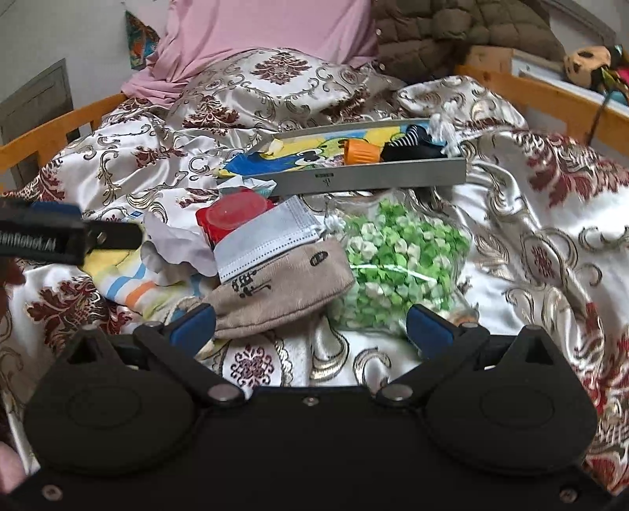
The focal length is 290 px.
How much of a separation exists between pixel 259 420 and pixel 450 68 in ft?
3.17

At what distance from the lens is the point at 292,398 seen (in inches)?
2.35

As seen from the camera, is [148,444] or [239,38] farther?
[239,38]

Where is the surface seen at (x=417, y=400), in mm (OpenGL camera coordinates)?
(22, -31, -58)

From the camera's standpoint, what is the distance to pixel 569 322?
0.648ft

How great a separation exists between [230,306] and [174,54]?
3.715 ft

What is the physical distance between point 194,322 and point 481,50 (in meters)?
1.01

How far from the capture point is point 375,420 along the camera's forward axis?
0.05 meters

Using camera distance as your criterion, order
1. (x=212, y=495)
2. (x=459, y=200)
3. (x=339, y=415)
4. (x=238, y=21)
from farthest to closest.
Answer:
(x=238, y=21), (x=459, y=200), (x=339, y=415), (x=212, y=495)

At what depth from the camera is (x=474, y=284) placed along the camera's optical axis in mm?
286

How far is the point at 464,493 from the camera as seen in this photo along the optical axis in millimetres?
33

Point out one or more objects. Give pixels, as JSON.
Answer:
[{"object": "tray", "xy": [370, 174]}, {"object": "face mask", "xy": [267, 239]}]

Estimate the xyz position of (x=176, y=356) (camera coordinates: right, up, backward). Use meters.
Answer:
(-0.040, -0.027, -0.072)

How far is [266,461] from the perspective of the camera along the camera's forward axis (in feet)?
0.14

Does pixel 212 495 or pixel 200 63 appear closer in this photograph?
pixel 212 495

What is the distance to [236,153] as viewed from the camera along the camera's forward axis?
61.9cm

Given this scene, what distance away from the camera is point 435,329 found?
0.10m

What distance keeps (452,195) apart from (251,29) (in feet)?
3.52
